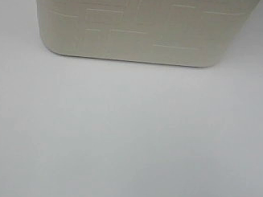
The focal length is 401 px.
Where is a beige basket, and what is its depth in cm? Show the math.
Pixel: (152, 2)
Edge pixels: (37, 8), (253, 8)
Span in the image = 253 - 37 = 216 px
True span ~ 20.1 cm
Distance = focal length * true span / span in the image = 401 * 20.1 / 216 = 37.3 cm
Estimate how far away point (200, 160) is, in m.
0.40
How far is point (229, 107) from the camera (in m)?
0.45
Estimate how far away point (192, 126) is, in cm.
42.2
